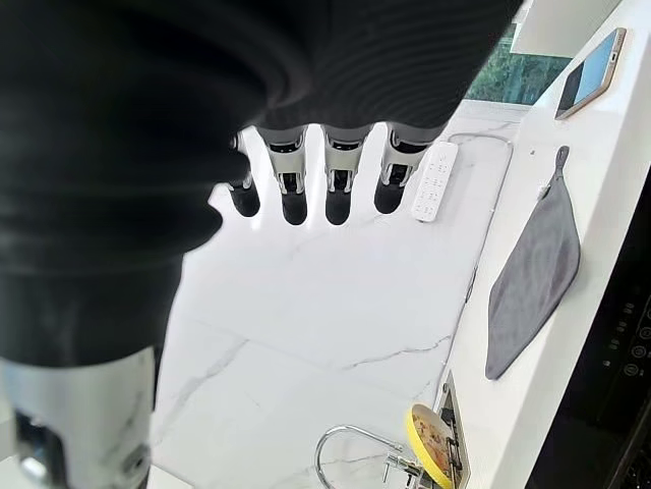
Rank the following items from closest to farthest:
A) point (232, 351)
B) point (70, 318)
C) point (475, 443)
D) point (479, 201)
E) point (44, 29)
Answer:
point (44, 29)
point (70, 318)
point (475, 443)
point (479, 201)
point (232, 351)

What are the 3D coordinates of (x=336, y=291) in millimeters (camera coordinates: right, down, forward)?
(92, 104, 1091)

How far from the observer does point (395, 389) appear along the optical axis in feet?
3.52

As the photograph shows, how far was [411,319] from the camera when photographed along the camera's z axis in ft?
3.33

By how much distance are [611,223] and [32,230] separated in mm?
528

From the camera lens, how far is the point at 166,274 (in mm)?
67

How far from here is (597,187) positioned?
417 mm

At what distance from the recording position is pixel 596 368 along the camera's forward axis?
0.43m

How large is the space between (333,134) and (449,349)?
1022 millimetres

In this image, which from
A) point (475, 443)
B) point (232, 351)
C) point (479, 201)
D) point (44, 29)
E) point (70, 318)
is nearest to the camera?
point (44, 29)

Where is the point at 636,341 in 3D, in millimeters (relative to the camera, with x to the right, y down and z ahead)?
(438, 107, 423)

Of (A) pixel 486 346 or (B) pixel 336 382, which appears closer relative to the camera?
(A) pixel 486 346

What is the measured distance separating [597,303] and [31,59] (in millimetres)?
536

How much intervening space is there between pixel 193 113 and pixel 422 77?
0.05 meters

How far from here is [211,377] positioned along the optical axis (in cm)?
133.9

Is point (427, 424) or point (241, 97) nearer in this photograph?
point (241, 97)

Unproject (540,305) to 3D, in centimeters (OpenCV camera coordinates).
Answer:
(33.8, 6.4, 46.9)

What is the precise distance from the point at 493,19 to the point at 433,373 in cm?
109.5

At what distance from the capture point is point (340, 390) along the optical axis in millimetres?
1143

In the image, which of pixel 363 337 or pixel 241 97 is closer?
pixel 241 97

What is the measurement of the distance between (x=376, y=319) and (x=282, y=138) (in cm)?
98.8

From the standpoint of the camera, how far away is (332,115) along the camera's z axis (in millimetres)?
86

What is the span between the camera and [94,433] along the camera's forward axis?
2.57 inches
